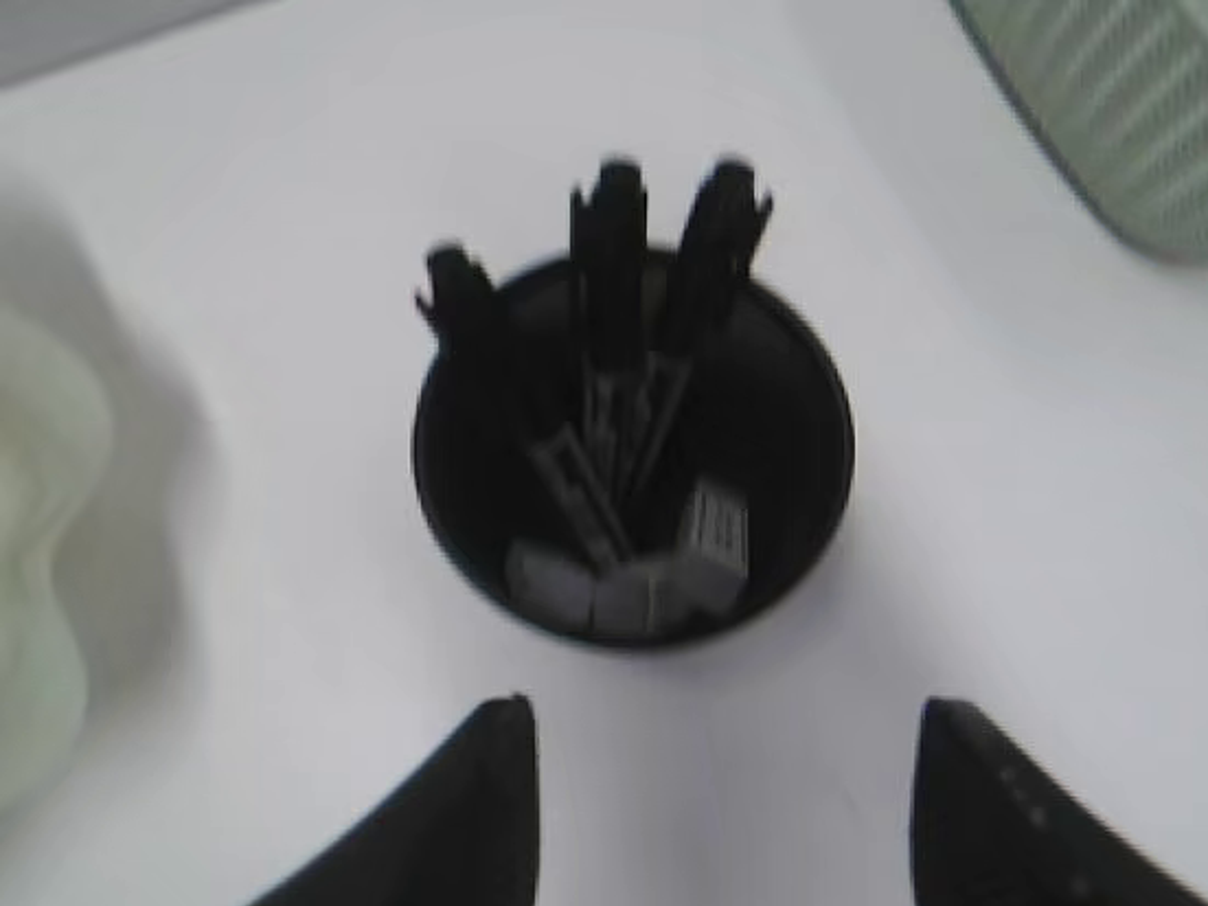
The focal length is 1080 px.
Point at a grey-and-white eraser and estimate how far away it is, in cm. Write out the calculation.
Location: (709, 560)
Edges: (677, 540), (748, 555)
Size in the image = sqrt((748 - 677)^2 + (555 - 540)^2) = 73 px
True size ≈ 1.4 cm
Distance from the camera = focal length * true size / size in the image = 1080 * 1.4 / 73 = 20.7 cm
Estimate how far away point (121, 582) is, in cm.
28.1
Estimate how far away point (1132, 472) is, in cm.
31.5
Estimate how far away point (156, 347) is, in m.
0.292
